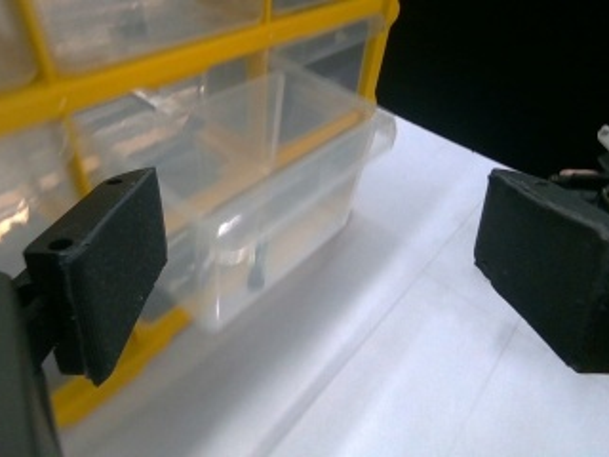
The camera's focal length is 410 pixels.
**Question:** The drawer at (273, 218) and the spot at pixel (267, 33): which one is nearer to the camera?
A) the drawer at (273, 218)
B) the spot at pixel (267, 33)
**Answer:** A)

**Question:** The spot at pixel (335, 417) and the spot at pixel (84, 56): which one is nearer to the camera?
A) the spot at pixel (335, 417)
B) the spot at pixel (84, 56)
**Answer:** B)

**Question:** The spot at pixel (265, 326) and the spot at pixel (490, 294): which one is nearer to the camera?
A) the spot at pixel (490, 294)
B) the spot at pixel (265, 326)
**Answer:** B)

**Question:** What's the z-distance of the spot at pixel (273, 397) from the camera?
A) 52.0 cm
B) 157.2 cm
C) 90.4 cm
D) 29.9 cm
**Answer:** D)

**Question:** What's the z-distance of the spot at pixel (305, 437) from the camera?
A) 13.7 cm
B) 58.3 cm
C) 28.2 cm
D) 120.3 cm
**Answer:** C)

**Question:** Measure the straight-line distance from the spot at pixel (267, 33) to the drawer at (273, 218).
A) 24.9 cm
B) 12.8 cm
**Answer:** B)

